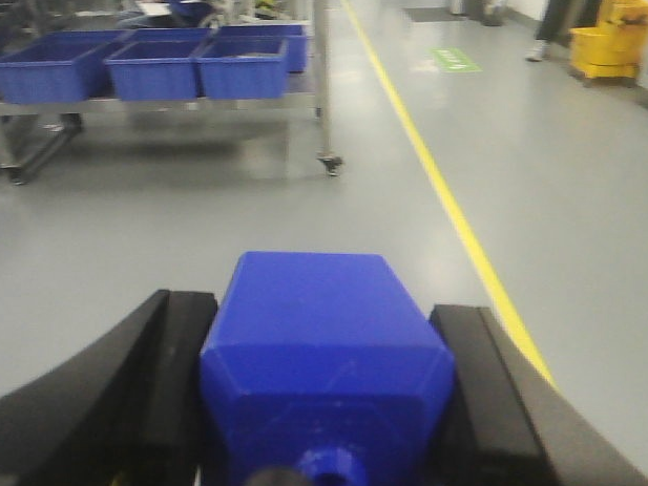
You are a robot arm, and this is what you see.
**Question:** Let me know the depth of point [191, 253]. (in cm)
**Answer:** I'd estimate 185.7 cm.

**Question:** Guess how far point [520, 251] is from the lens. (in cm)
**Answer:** It's roughly 195.4 cm from the lens.

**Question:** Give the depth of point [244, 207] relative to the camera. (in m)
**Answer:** About 2.097 m.

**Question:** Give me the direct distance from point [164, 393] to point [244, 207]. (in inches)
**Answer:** Around 80.4 in, point to point.

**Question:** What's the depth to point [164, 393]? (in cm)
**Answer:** The depth is 8.4 cm.

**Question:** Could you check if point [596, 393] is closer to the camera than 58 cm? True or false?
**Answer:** false

